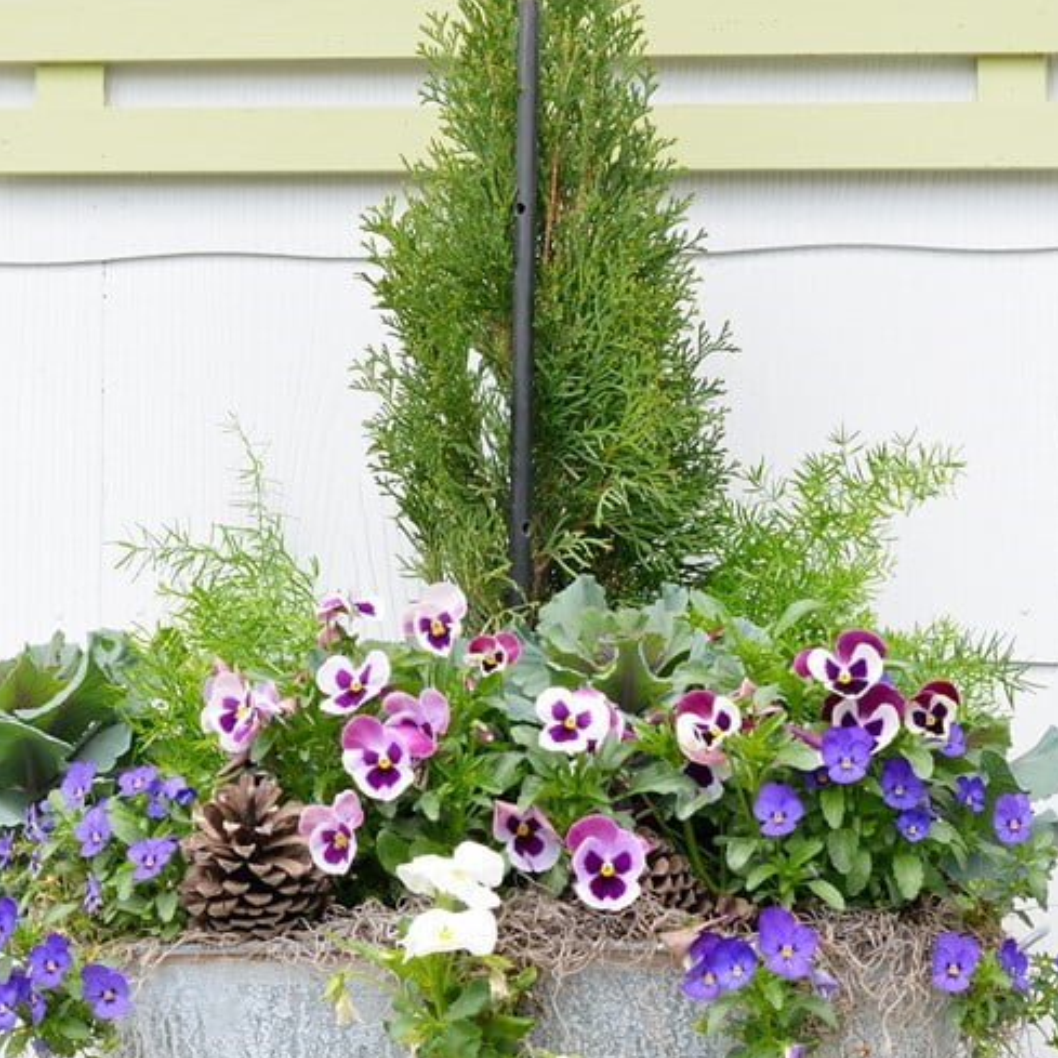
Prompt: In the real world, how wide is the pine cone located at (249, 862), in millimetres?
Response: 85 millimetres

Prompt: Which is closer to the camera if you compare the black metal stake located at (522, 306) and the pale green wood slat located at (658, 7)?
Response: the black metal stake

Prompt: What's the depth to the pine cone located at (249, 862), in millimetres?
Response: 1854 millimetres

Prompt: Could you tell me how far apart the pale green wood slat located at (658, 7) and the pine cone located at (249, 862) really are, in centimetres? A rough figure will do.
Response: 83 centimetres

